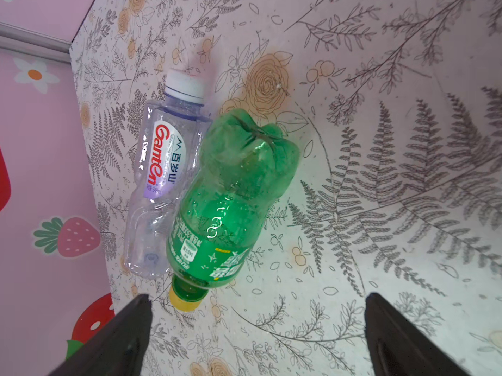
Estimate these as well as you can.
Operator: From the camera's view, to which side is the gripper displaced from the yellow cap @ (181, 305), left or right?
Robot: right
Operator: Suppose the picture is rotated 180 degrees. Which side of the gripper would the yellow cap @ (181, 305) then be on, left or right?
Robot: right
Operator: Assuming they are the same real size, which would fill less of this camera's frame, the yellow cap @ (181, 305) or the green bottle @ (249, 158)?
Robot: the yellow cap
